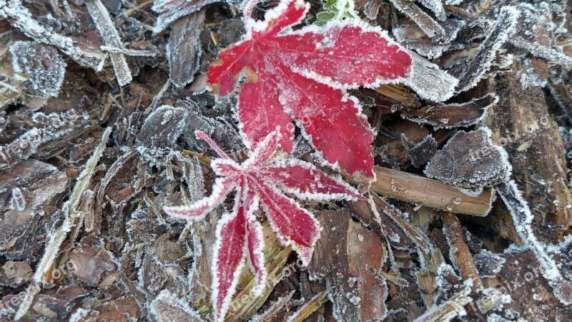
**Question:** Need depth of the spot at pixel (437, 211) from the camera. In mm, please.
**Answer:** Roughly 186 mm from the viewpoint.

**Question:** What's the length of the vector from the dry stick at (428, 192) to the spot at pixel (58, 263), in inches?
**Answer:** I get 5.1 in.

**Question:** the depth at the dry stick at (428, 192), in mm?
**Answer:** I'd estimate 182 mm.

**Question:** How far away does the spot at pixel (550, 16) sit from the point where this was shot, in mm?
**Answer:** Looks like 191 mm.

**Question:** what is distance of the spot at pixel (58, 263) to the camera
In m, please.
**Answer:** It's about 0.171 m away.

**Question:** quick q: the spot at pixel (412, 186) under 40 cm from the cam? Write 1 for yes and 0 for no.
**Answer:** 1

